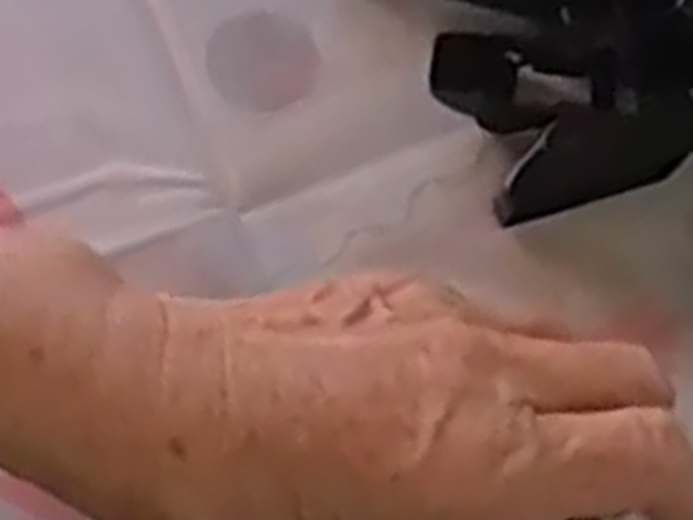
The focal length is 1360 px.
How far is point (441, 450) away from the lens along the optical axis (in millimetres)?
279

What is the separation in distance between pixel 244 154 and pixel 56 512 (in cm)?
10.7

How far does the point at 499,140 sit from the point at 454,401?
12.0 cm

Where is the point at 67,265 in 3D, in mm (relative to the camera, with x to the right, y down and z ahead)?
(-60, 1, 290)

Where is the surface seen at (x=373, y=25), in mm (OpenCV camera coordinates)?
(8, -68, 391)

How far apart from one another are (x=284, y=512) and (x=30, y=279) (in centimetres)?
7.1

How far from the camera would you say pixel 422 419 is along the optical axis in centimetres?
28.1

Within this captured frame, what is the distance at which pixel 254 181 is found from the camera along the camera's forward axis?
37.2cm

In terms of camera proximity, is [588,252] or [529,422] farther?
[588,252]

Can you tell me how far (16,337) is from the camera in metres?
0.274

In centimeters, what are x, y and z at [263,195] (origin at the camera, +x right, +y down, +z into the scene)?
(-2.3, -1.8, 37.1)

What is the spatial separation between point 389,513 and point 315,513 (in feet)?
0.049

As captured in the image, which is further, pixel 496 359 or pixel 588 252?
pixel 588 252

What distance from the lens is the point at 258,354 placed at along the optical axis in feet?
0.947

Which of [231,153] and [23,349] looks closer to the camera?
[23,349]

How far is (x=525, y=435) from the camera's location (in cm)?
28.5

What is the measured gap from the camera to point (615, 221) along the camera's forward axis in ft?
1.230

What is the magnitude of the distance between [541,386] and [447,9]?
135 mm

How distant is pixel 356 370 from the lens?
287 millimetres

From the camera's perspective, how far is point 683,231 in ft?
1.234

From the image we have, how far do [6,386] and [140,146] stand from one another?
0.113 metres
